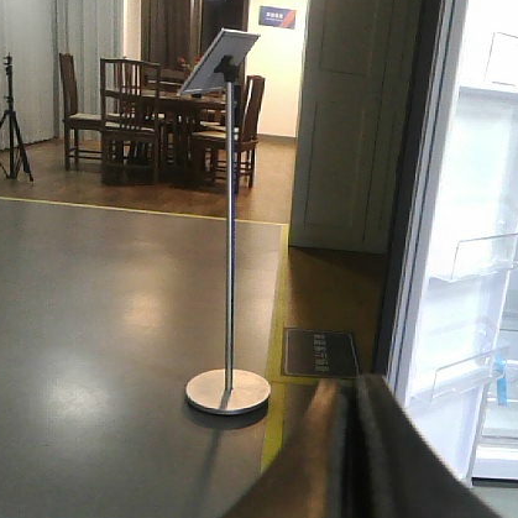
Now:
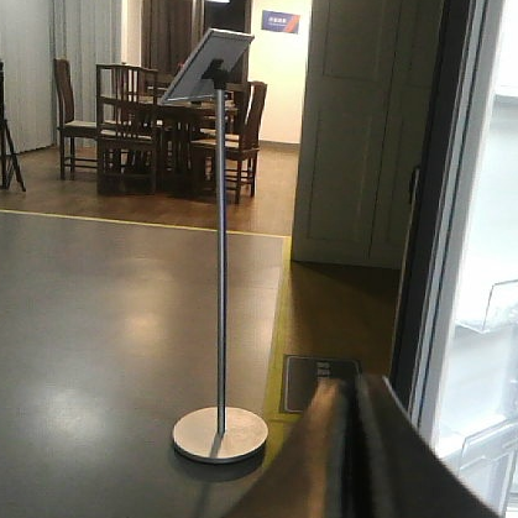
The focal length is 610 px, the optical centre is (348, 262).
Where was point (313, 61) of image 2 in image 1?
[309, 56]
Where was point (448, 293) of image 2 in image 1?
[422, 250]
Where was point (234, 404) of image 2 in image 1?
[240, 367]
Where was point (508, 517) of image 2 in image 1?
[480, 455]
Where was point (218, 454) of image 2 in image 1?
[227, 406]
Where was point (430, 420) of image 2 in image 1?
[409, 357]
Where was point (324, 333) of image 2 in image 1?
[320, 309]
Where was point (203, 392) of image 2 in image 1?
[212, 357]
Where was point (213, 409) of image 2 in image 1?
[221, 371]
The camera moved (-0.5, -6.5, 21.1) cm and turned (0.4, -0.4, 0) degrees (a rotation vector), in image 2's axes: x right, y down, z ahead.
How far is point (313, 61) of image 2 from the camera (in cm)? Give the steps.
In image 1: (309, 56)
Lens distortion: small
Without the rotation = (309, 56) rotated by (-0.4, 0.4, 0) degrees = (313, 61)
Disparity in x = 313 − 313 = 0 px, too small to triangulate
Depth ≈ 349.4 cm
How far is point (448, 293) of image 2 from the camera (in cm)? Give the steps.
In image 1: (422, 250)
Lens distortion: small
Without the rotation = (422, 250) rotated by (-0.4, 0.4, 0) degrees = (426, 254)
Disparity in y = 254 − 293 = -39 px
Pixels from centre = 254 − 262 = -8 px
Depth = (focal length × move down − pixels from centre × move ahead) ÷ disparity = (610 × (-6.5) − (-8) × 21.1) ÷ (-39) = (-3965 − (-168.8)) ÷ (-39) = -3796.2 ÷ (-39) = 97.3 cm
